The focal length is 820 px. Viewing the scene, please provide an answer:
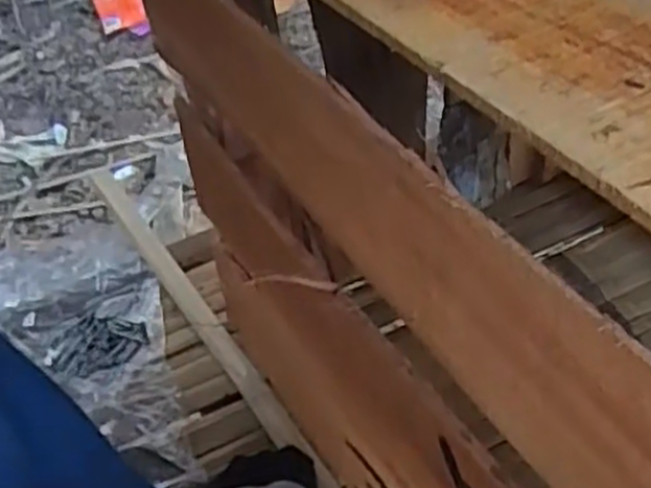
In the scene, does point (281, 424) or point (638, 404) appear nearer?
point (638, 404)

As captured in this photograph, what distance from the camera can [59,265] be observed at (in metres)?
0.729

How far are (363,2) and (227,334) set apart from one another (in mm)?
409

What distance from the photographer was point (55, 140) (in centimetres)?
204.7

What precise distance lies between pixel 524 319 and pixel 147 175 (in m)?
1.716

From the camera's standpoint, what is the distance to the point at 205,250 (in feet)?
2.372

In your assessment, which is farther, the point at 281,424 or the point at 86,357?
the point at 86,357

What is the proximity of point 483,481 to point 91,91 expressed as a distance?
79.32 inches

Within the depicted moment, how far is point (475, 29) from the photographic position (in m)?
0.270

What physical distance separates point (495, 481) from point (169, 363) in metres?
0.381

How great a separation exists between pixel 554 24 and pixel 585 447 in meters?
0.136

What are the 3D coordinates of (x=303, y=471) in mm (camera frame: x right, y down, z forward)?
(-13, 144, 543)

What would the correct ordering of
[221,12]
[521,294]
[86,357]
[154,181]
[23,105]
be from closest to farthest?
[521,294] → [221,12] → [86,357] → [154,181] → [23,105]

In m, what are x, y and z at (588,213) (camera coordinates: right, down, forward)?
(0.228, -0.026, 0.701)

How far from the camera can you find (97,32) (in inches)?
93.32

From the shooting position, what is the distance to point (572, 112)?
0.231 metres

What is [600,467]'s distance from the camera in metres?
0.241

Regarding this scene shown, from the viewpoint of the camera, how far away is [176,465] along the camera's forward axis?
581mm

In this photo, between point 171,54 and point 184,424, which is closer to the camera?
point 171,54

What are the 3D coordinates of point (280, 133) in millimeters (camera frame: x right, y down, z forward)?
(-19, -48, 353)

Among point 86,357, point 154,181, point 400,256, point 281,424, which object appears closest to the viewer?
point 400,256

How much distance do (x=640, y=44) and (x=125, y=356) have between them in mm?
495

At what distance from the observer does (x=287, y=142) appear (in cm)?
34.9
